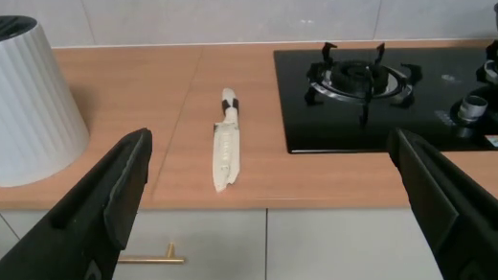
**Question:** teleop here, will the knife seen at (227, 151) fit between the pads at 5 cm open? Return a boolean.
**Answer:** true

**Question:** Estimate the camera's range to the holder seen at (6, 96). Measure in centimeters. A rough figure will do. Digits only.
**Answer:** 38

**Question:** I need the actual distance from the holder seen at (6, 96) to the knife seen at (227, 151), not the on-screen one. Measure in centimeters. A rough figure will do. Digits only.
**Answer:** 29

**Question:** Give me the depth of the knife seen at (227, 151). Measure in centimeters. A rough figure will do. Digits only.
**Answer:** 46

